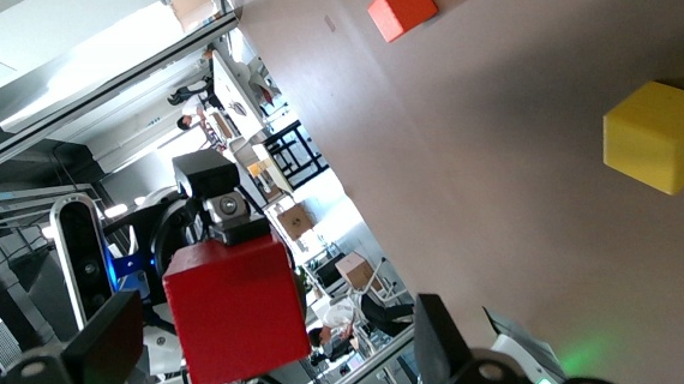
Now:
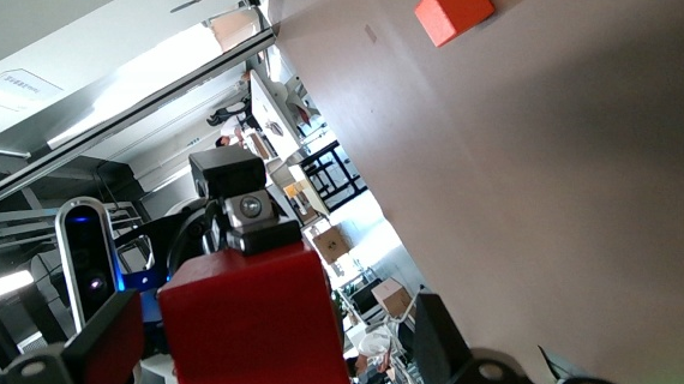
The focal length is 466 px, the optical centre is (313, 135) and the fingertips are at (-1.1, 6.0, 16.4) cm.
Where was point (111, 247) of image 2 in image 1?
[101, 237]
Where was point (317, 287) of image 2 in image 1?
[285, 272]
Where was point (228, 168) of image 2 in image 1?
[208, 173]
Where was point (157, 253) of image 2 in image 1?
[141, 240]
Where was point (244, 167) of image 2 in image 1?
[221, 172]
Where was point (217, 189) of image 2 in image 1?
[200, 190]
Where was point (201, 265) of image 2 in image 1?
[190, 255]
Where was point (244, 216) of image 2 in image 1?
[223, 213]
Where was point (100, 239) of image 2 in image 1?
[91, 231]
